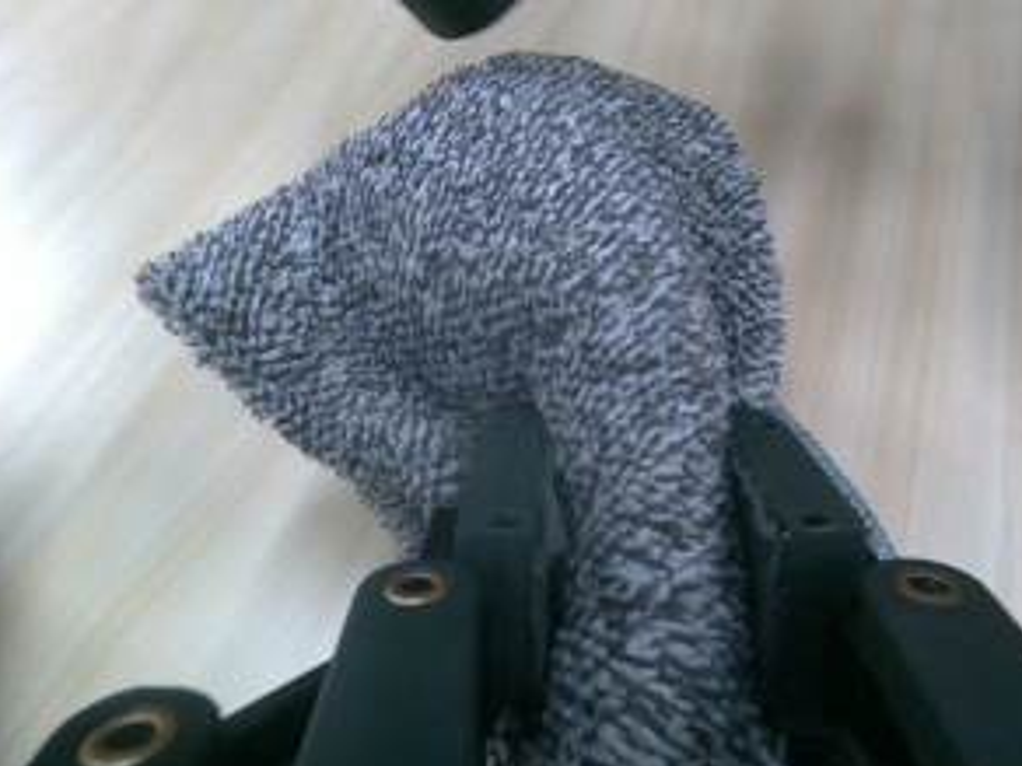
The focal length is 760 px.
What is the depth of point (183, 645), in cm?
13.9
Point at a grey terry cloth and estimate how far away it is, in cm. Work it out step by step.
Location: (512, 253)
Endpoints: (377, 125), (745, 691)
Span in pixels = sqrt((745 - 377)^2 + (691 - 125)^2) = 675 px
Physical span ≈ 7.9 cm
Depth = focal length * physical span / span in pixels = 760 * 7.9 / 675 = 8.9 cm
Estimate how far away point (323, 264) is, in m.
0.095
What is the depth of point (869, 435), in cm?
17.1
